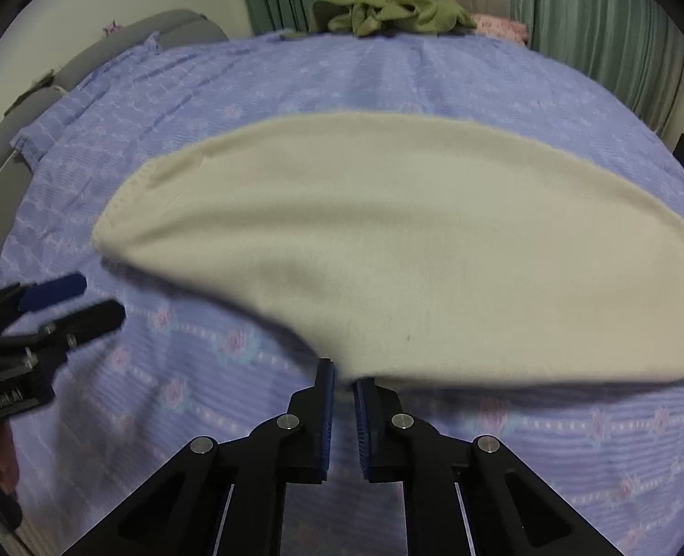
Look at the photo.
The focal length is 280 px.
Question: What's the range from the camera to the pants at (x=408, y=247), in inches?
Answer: 7 in.

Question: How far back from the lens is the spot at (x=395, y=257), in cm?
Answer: 17 cm.

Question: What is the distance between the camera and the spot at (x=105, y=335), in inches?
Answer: 4 in.

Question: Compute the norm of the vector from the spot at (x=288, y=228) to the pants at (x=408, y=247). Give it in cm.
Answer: 8 cm.

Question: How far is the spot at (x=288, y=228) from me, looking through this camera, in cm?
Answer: 20 cm.

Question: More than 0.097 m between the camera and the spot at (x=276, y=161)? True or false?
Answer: True.

